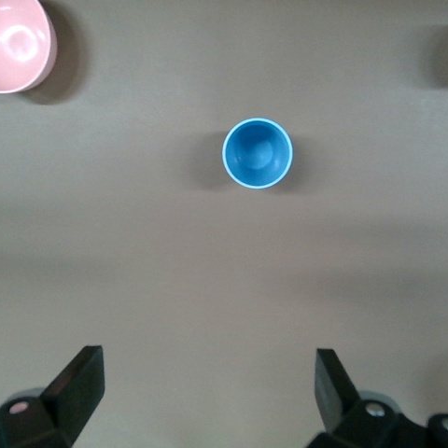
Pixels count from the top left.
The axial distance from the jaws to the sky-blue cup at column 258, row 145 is 14 in.
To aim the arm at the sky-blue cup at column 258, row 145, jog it 2 in to the right and 5 in up.
